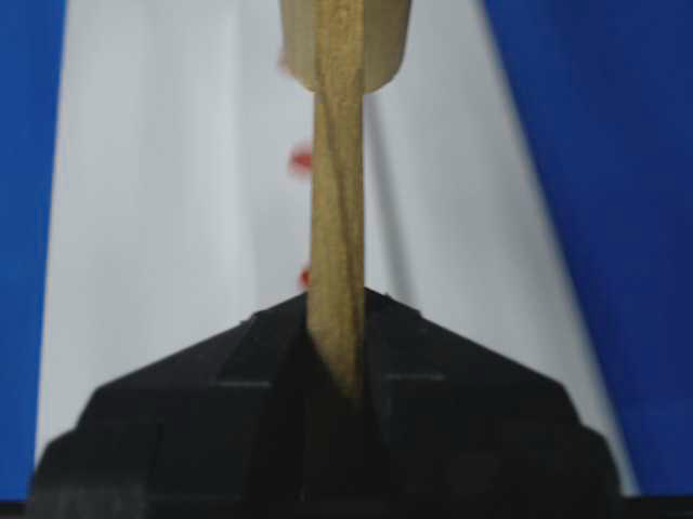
Please tell me the depth of pixel <237, 285> as seen from the camera. Report lengths in cm. Round it. Don't use digits.
Thirty-one centimetres.

Need the farther of pixel <182, 267> and pixel <352, 440> from the camera.
Pixel <182, 267>.

Please compute the straight-line distance between pixel <352, 440> and pixel <318, 224>. Report lengths in cm. Round it. Don't use digits.
Four centimetres.

Compute the depth of pixel <604, 371> in camera coordinates. Report lengths in cm. Round it. Don't use digits.
Thirty centimetres.

Please report the distance between the lens and pixel <479, 55>. Report lengths in cm. Round it. Don't use digits.
Thirty-nine centimetres.

Report the depth value at pixel <318, 224>. Report lengths in cm. Round it. Don't use digits.
Thirteen centimetres.

